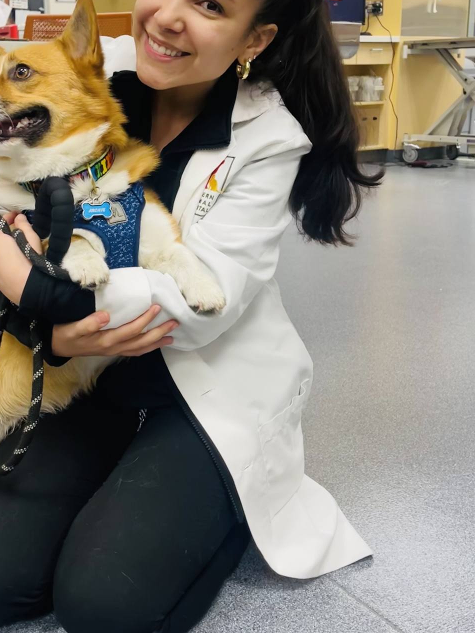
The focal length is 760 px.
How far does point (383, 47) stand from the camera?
22.0 feet

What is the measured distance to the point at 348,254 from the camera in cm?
355

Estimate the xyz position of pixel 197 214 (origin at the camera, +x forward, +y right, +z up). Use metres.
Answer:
(1.19, -0.06, 0.16)

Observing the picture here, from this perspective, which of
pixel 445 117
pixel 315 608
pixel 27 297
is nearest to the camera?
pixel 27 297

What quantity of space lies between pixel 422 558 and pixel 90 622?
60 centimetres

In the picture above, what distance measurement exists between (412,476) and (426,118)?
20.0ft

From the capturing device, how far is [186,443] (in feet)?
3.81

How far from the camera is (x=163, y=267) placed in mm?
1134

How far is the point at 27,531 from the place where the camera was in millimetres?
1126

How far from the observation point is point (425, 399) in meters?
2.01

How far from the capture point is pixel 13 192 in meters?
1.21

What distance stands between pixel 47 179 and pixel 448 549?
3.00 ft

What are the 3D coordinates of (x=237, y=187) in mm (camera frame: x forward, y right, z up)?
(1174, 0, 200)

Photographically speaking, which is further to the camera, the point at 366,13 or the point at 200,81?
the point at 366,13

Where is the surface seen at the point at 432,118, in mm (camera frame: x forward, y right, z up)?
(7178, 1810, 1848)

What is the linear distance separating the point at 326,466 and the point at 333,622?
1.64ft

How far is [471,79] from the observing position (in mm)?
6434

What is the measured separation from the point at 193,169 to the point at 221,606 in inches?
26.6

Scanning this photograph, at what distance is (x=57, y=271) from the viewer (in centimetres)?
103

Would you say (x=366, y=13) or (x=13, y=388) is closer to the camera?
(x=13, y=388)

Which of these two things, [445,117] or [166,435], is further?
[445,117]

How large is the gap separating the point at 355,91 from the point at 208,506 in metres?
6.13

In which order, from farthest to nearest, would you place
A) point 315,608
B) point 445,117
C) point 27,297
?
point 445,117, point 315,608, point 27,297
